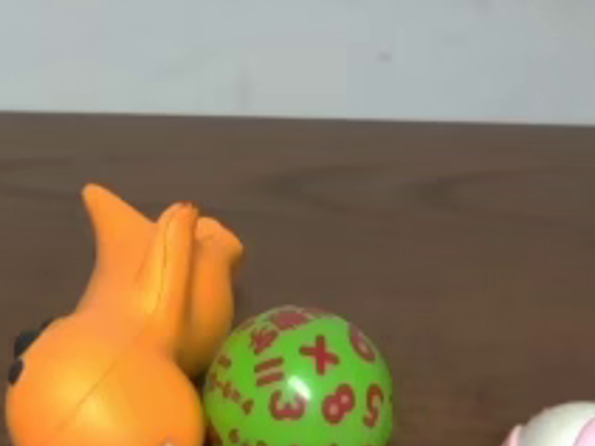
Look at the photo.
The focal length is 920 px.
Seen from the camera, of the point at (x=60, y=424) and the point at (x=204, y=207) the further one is the point at (x=204, y=207).
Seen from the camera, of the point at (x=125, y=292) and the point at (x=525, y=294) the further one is the point at (x=525, y=294).
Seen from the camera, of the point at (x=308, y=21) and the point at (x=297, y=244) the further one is the point at (x=308, y=21).
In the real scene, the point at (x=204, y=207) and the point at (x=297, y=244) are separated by 0.065 metres, point to point.
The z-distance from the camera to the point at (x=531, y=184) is 0.557 metres.
